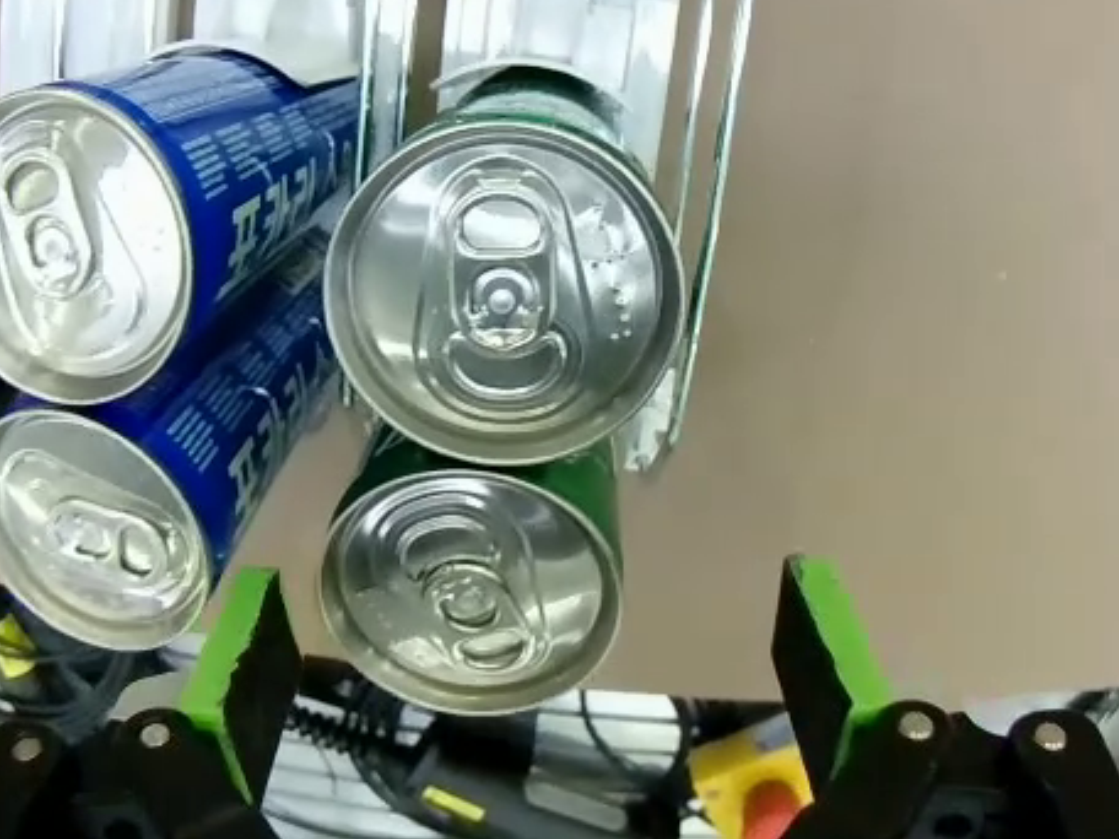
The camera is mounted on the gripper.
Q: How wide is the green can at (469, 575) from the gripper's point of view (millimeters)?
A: 49 millimeters.
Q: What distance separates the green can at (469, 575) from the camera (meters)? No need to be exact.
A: 0.14 meters.
